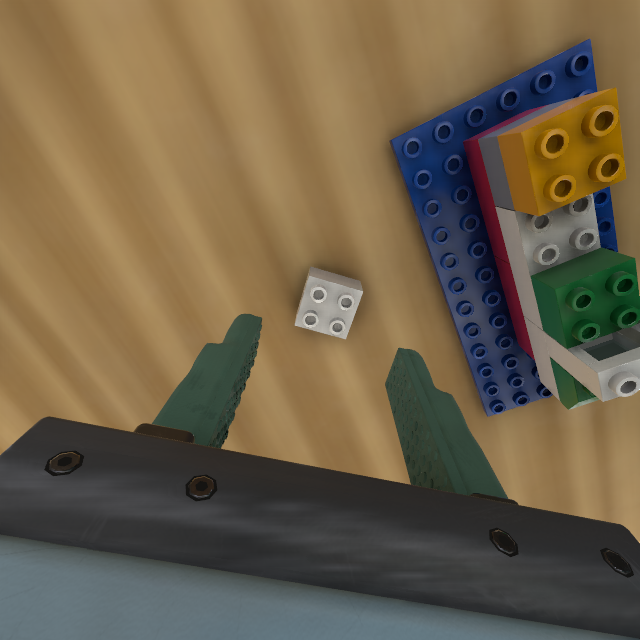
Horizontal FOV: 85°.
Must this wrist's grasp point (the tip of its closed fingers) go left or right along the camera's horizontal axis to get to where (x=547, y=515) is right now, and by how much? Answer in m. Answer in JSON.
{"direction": "right", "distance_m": 0.040}

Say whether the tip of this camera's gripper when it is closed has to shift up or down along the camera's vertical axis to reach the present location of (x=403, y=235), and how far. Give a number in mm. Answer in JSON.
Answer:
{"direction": "up", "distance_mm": 62}

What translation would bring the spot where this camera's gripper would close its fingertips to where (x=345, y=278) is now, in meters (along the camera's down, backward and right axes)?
(-0.038, -0.056, 0.012)

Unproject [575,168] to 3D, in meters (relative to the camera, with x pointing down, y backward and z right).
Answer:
(-0.055, -0.127, 0.093)

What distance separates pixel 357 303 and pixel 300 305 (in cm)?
3.2

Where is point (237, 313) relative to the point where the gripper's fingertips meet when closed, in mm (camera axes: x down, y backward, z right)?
(-18, -71, -55)

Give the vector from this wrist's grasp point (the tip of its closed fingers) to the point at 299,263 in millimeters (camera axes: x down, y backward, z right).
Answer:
(-48, -57, -15)

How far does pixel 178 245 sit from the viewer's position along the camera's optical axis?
0.20m

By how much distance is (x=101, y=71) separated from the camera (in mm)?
171

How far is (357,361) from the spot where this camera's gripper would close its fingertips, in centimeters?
8.8

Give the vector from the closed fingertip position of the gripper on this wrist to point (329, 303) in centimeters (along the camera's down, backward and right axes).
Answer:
(-2.3, -4.6, 0.3)

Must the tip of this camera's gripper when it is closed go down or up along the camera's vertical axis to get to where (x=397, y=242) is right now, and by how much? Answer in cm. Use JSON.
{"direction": "up", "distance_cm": 5.9}

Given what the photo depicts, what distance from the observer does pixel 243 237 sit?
203 millimetres

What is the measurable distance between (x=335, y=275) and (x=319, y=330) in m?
0.03

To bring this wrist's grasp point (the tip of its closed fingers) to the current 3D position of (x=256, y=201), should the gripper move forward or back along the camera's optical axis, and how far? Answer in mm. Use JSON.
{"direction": "forward", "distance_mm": 43}

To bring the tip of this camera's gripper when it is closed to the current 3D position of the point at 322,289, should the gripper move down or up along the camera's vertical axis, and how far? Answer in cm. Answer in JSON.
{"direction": "up", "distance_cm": 3.0}

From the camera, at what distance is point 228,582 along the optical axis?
0.143 ft

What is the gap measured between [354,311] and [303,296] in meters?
0.03

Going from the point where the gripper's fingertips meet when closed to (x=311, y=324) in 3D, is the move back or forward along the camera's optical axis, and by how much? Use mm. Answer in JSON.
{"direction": "forward", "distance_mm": 48}

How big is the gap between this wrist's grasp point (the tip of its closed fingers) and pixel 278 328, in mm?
81
